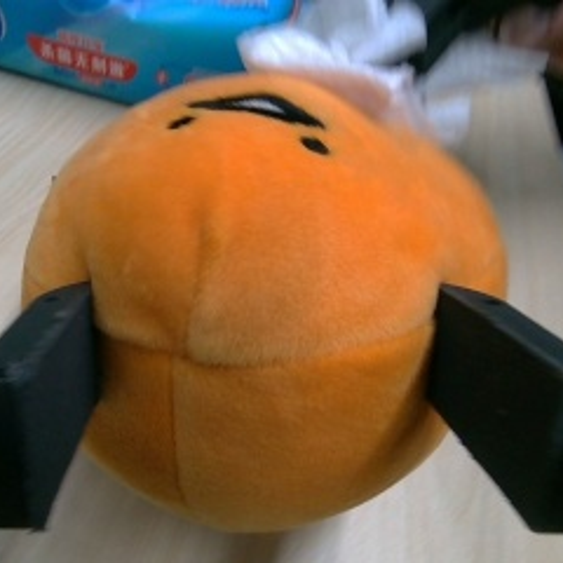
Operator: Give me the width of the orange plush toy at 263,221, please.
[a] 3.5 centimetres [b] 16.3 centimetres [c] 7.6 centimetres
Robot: c
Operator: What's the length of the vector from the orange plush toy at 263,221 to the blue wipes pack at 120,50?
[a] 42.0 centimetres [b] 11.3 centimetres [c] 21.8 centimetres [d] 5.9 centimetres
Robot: c
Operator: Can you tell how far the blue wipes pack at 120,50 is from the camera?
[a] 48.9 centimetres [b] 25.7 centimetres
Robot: b
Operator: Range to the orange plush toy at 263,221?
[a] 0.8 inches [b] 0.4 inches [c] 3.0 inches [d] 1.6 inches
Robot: c
